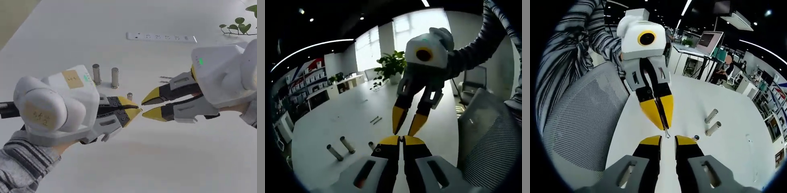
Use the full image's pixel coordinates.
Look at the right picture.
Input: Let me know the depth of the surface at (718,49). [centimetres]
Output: 123.6 cm
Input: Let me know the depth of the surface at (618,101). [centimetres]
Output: 27.7 cm
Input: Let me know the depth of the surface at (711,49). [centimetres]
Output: 47.3 cm
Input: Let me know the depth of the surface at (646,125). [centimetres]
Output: 24.0 cm
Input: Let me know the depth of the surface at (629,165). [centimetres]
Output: 4.7 cm
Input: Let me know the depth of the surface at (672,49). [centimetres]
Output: 170.7 cm
